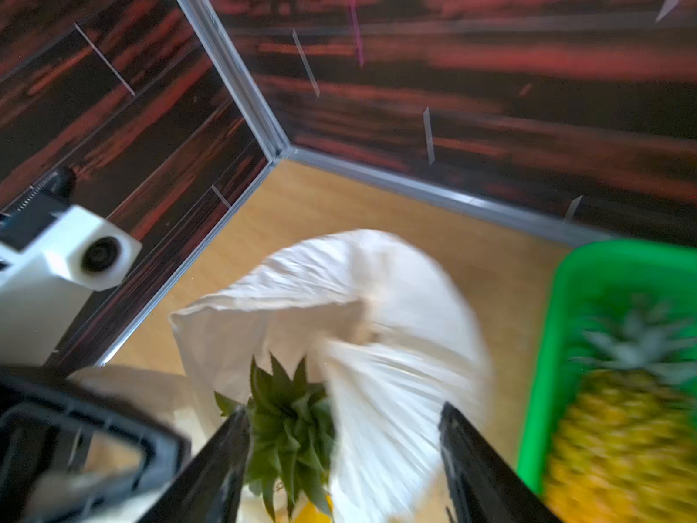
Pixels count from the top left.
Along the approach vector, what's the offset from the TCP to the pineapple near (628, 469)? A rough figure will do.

7 centimeters.

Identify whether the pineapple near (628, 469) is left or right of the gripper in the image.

Right.

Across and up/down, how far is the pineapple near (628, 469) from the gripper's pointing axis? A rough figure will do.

22 centimeters right, then 15 centimeters down.

